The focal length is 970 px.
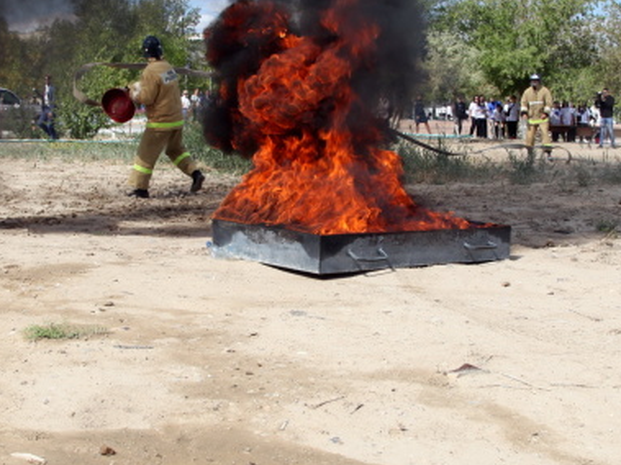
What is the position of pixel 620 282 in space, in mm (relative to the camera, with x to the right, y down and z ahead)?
(2421, 389, 7543)

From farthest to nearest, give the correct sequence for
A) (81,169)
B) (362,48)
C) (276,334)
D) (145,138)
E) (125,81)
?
(125,81) > (81,169) > (145,138) > (362,48) > (276,334)

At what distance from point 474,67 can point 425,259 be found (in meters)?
40.6

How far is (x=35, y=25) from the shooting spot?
1055 centimetres

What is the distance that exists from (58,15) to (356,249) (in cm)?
509

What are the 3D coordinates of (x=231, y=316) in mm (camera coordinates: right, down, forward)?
(-512, 548, 6389)

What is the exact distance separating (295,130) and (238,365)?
3.31 metres

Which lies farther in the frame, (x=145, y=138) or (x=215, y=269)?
(x=145, y=138)

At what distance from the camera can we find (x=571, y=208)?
1184 centimetres

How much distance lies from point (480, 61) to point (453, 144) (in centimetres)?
2304

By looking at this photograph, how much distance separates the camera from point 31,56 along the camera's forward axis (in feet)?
48.3

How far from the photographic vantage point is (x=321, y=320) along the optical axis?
6.33 metres

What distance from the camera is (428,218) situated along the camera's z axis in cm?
825

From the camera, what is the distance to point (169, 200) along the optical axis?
12.8m

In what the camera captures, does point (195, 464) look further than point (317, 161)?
No

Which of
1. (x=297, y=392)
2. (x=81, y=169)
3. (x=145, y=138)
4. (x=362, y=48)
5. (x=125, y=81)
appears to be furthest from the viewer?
(x=125, y=81)

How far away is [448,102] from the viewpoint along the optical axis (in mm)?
45516

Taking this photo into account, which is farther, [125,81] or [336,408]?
[125,81]

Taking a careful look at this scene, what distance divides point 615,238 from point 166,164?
11.0 meters

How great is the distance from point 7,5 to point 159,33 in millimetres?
10728

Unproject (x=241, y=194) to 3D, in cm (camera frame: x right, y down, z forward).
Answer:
(-61, -35, 866)

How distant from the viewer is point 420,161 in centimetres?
1598

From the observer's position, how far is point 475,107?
34.9m
